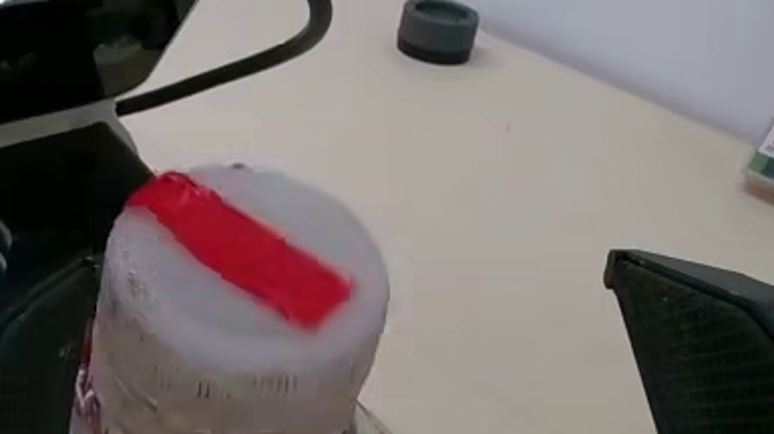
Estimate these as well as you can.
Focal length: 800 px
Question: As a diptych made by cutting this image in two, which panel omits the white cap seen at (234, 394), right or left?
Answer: right

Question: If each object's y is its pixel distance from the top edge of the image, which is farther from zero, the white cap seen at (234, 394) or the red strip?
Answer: the white cap

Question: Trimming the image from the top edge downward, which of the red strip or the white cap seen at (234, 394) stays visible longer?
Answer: the white cap

